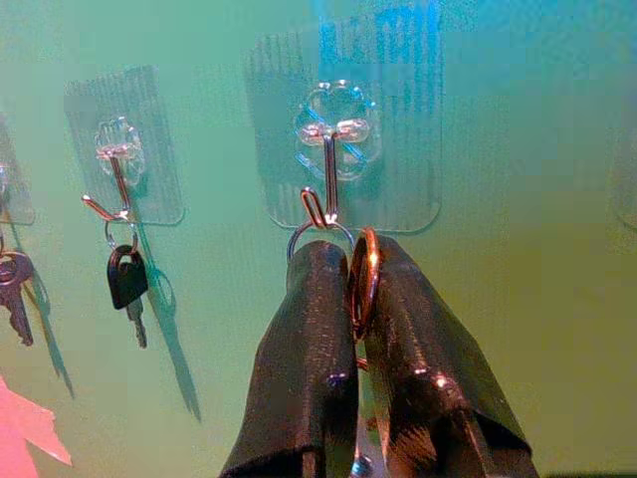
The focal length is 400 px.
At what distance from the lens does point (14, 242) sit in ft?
0.765

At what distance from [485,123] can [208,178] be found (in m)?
0.094

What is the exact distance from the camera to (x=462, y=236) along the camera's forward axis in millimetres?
105

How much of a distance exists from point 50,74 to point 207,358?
0.141 metres

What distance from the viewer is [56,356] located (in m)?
0.259

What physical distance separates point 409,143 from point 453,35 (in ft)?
0.088

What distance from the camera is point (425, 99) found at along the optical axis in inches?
3.96

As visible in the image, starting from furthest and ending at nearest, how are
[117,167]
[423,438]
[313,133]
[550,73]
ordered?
[117,167] → [313,133] → [550,73] → [423,438]

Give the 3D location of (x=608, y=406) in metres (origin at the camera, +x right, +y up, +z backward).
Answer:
(0.072, -0.043, -0.099)

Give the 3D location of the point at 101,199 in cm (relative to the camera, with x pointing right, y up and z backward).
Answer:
(-9.8, 1.6, -18.1)

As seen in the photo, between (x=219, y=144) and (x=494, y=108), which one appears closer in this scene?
(x=494, y=108)

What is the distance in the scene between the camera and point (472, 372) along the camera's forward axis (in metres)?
0.064

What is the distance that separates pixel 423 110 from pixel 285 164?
1.78 inches

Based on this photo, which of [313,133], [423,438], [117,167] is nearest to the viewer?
[423,438]

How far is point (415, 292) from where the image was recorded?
0.078 metres

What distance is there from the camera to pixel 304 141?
0.391 ft

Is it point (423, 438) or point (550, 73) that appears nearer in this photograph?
point (423, 438)

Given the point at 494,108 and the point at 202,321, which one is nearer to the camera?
the point at 494,108

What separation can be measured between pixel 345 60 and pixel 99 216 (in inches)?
5.52

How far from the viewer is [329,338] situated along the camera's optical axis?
0.213 feet

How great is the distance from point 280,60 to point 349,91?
0.024 m

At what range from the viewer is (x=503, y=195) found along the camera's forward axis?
0.098 meters

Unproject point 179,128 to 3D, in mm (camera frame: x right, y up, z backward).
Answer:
(-50, 38, -145)
